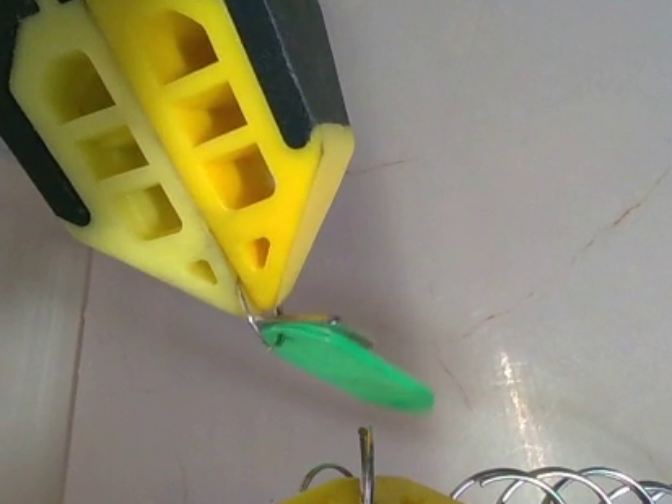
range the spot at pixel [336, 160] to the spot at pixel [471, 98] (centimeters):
27
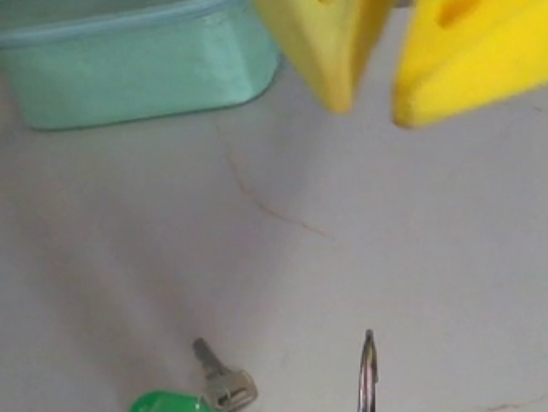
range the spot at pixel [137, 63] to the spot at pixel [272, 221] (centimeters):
19
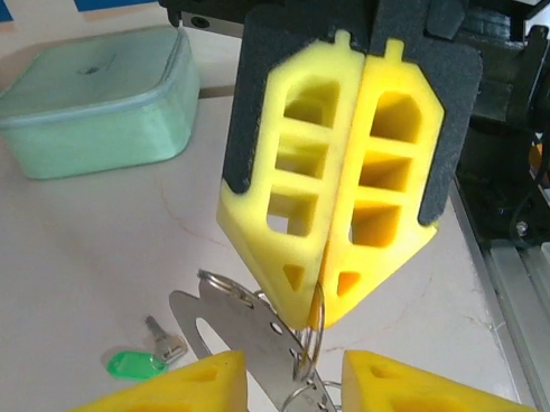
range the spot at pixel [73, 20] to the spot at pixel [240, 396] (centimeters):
76
